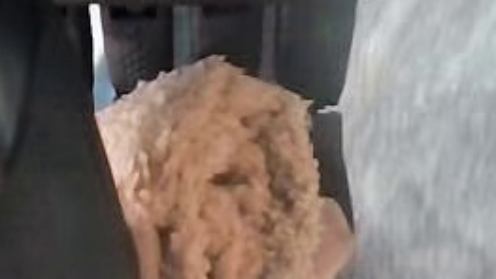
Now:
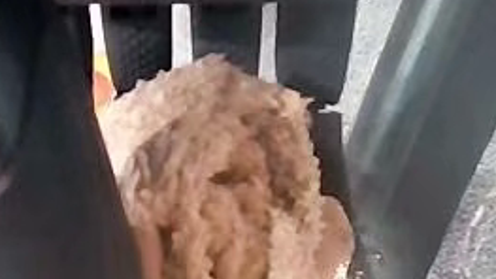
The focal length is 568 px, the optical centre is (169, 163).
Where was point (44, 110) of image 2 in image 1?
on the gripper
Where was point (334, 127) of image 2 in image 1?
on the gripper
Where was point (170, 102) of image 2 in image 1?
moved
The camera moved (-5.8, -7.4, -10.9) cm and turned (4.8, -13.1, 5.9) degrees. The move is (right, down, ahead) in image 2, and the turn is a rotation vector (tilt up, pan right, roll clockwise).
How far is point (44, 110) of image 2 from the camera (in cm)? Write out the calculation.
In image 1: it moves with the camera, so can't triangulate
Depth by eye ~ 6.3 cm
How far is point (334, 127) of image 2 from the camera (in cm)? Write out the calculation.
In image 1: it moves with the camera, so can't triangulate
Depth by eye ~ 12.5 cm
